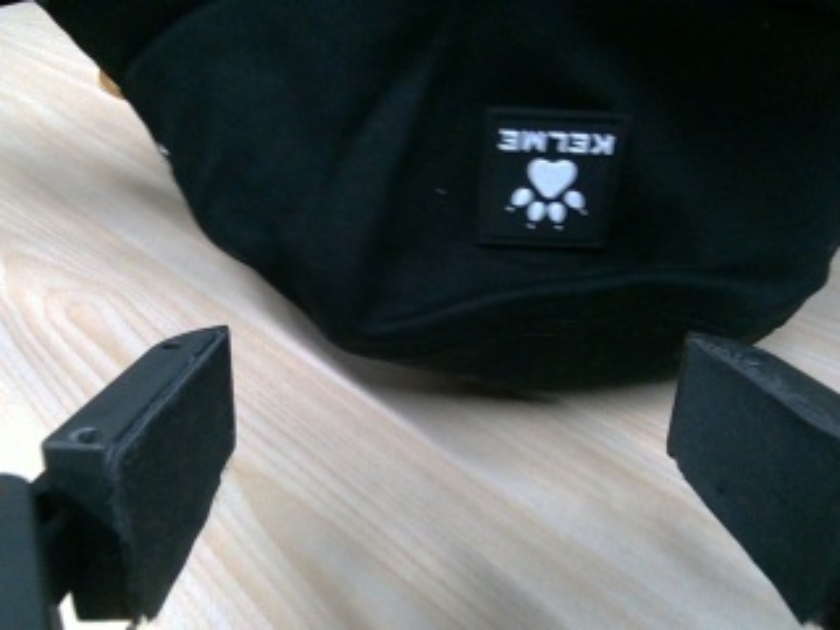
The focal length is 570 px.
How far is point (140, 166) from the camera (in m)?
0.285
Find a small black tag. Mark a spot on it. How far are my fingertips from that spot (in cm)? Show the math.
Where the fingertips would meet: at (440, 348), depth: about 11.2 cm
Small black tag: at (552, 150), depth: about 12.8 cm
Forward = object depth - fingertip depth = 12.8 - 11.2 = 1.6 cm
Right of the fingertips: about 2.6 cm
Down from the fingertips: about -4.3 cm
Straight-line distance = sqrt(forward^2 + right^2 + down^2) = sqrt(1.6^2 + 2.6^2 + (-4.3)^2) = 5.3 cm
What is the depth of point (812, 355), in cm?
17.2
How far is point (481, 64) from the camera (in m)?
0.123
